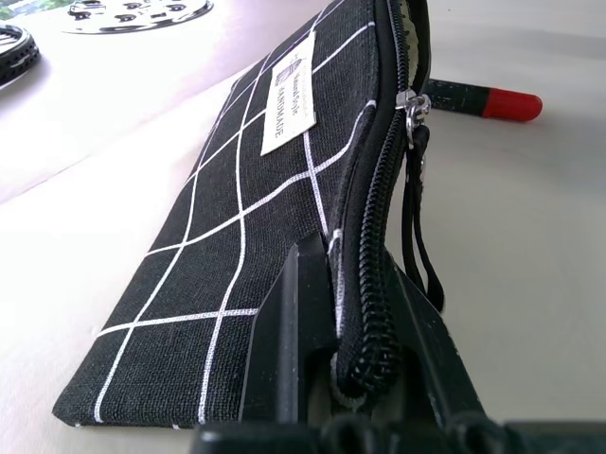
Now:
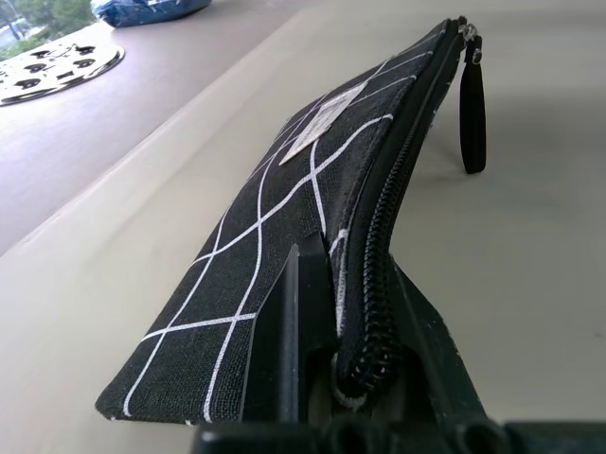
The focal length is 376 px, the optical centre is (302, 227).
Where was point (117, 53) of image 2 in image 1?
[206, 4]
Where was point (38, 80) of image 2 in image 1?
[134, 16]
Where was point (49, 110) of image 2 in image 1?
[141, 43]
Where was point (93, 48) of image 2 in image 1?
out of view
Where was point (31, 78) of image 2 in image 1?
[128, 14]
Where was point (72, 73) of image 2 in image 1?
[165, 14]
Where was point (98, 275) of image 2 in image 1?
[180, 183]
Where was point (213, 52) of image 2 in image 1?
[297, 16]
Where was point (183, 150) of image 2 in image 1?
hidden
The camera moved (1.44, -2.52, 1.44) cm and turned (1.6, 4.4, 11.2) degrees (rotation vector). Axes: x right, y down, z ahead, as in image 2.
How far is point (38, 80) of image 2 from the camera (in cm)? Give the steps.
Match in image 1: (134, 16)
Lens distortion: small
With the camera's turn undone = (134, 16) rotated by (-1.6, -4.4, -11.2) degrees = (62, 61)
Disparity in x = 62 - 38 = 24 px
Pixels from centre = 62 - 302 = -240 px
Depth = (focal length * move right - pixels from centre * move ahead) / disparity = (376 * 1.44 - (-240) * 1.44) / 24 = (541.44 - (-345.6)) / 24 = 887.04 / 24 = 37.0 cm
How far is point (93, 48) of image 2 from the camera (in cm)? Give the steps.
Match in image 1: out of view, so can't triangulate
Depth: about 43.1 cm
